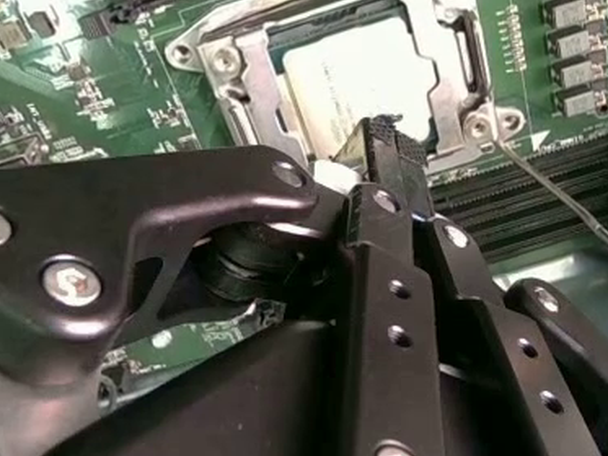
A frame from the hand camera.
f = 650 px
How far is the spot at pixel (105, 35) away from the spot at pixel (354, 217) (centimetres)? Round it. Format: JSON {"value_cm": 11}
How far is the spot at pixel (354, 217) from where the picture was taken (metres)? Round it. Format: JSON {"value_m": 0.12}
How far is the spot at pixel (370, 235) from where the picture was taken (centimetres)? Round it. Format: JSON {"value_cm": 11}
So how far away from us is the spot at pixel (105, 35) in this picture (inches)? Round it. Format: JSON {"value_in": 8}
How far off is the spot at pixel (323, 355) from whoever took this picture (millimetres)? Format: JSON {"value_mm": 88}
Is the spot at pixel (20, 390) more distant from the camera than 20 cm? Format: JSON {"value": false}
